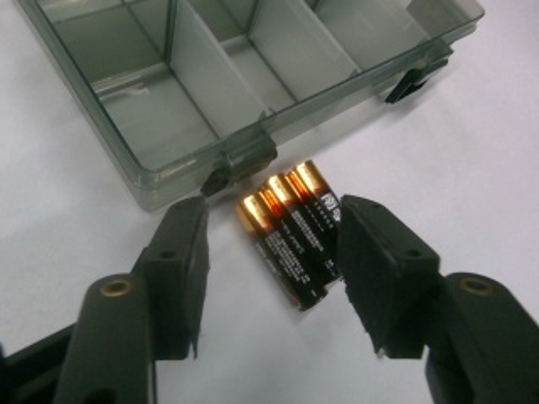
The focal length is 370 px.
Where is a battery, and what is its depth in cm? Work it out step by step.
Position in the image: (305, 292)
Edges: (243, 198), (313, 304)
Size in pixels = √((313 - 243)² + (304 - 198)²) = 127 px
True size ≈ 5.0 cm
Depth = focal length × true size / size in pixels = 370 × 5.0 / 127 = 14.6 cm
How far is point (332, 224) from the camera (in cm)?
15.1
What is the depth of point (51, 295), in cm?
12.9
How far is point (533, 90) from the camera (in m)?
0.245
